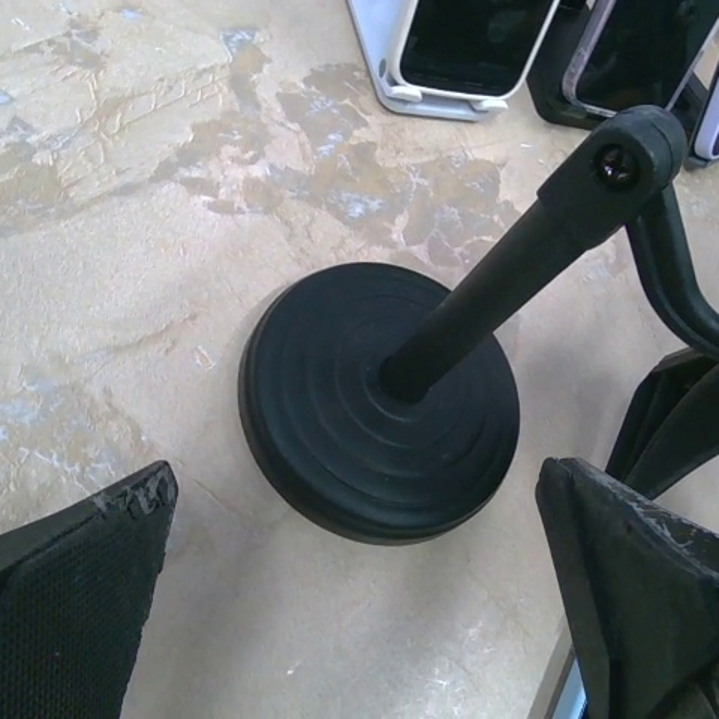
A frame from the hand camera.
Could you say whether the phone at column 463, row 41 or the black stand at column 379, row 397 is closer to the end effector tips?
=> the black stand
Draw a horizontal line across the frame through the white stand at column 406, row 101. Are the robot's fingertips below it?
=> yes
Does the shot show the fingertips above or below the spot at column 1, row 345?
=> below
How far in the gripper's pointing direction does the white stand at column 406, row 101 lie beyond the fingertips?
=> 230 mm
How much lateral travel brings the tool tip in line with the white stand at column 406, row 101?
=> right 9 mm
